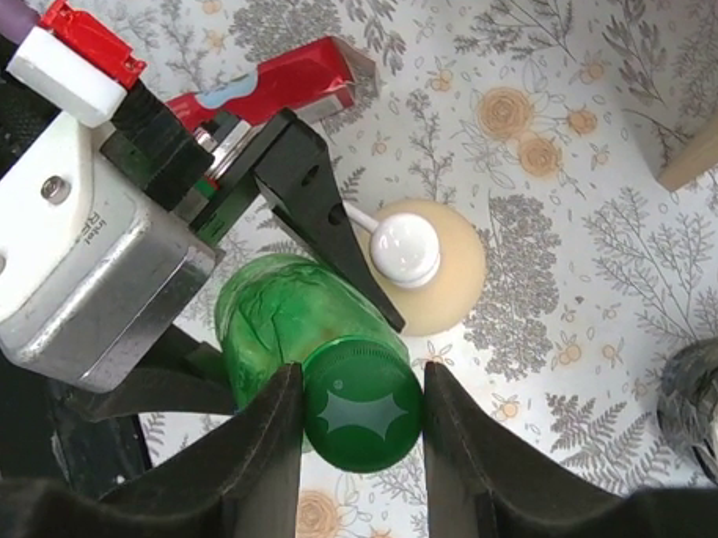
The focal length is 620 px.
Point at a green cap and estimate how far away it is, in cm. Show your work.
Location: (362, 389)
Opposite edges: (362, 339), (362, 471)
Apparent size = 471 - 339 = 132 px
Actual size ≈ 3.0 cm
Distance from the camera = focal length * actual size / apparent size = 620 * 3.0 / 132 = 14.1 cm
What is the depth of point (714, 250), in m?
0.424
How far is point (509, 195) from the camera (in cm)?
44.5
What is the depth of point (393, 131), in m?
0.459
